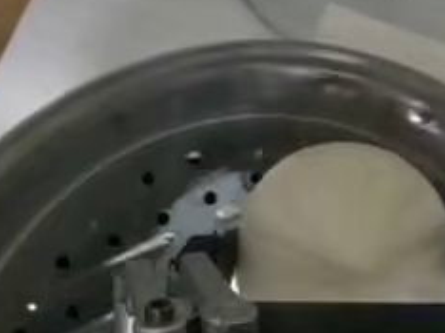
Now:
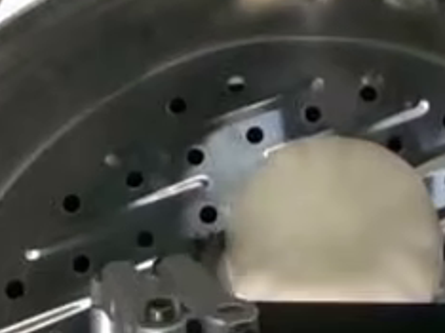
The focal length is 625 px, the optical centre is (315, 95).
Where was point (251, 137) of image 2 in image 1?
[208, 200]
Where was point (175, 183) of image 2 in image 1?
[147, 241]
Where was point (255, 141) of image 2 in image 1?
[210, 203]
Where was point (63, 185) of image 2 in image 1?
[55, 248]
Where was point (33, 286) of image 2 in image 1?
[34, 331]
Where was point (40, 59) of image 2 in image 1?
[40, 153]
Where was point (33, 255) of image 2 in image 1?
[32, 307]
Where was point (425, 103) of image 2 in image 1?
hidden
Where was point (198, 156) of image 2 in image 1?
[165, 218]
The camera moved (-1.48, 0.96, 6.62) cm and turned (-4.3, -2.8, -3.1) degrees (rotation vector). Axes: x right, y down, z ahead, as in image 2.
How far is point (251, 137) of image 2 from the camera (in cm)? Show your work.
In image 1: (208, 200)
Lens distortion: small
With the camera's turn undone = (208, 200) rotated by (4.3, 2.8, 3.1) degrees = (236, 147)
Shift in x = 236 - 251 = -15 px
Pixels from centre = 236 - 315 = -79 px
Depth = (focal length * move right - pixels from centre * move ahead) / shift = (625 * (-1.48) - (-79) * 6.62) / (-15) = (-925 - (-522.98)) / (-15) = -402.02 / (-15) = 26.8 cm
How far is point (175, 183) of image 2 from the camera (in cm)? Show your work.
In image 1: (147, 241)
Lens distortion: small
With the camera's turn undone = (147, 241) rotated by (4.3, 2.8, 3.1) degrees = (175, 183)
Shift in x = 175 - 175 = 0 px, too small to triangulate
Estimated depth ~ 24.6 cm
